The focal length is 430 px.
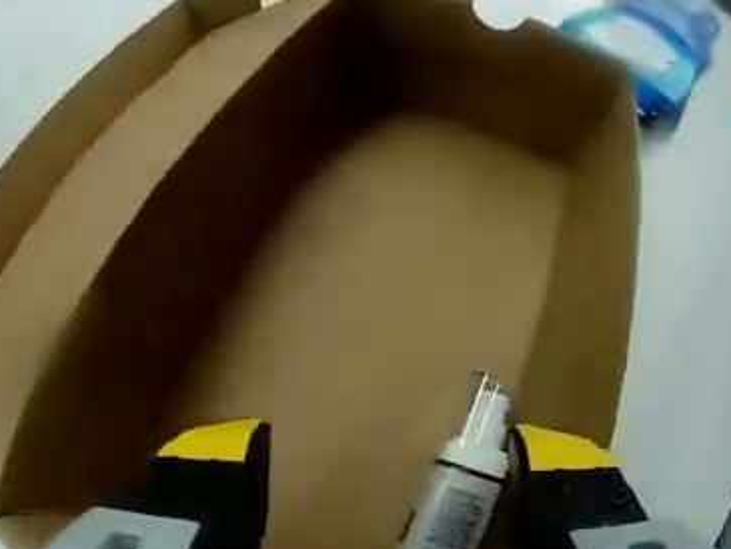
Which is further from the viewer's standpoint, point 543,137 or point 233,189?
point 543,137

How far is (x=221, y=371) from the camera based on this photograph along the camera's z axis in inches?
7.32

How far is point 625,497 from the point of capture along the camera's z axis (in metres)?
0.07

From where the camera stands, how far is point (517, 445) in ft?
0.32

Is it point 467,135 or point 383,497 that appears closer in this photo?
point 383,497

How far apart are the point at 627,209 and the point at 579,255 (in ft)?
0.14

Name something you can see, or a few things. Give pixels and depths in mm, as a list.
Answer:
- brown cardboard shoe box [329, 255]: 213 mm
- small white spray bottle [447, 513]: 137 mm

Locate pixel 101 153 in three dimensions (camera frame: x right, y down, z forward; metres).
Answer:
(-0.152, -0.065, 0.200)

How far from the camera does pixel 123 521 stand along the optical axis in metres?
0.06

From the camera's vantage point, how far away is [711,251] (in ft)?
0.73

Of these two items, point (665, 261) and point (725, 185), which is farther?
point (725, 185)

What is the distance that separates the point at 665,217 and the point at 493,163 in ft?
0.43

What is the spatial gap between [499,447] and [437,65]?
0.654 feet

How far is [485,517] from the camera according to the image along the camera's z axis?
0.14m

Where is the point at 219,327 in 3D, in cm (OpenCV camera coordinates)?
(-7.0, 2.6, 19.4)

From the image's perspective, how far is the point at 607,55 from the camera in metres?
0.17

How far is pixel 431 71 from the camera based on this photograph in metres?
0.22

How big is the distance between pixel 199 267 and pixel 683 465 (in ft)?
0.87
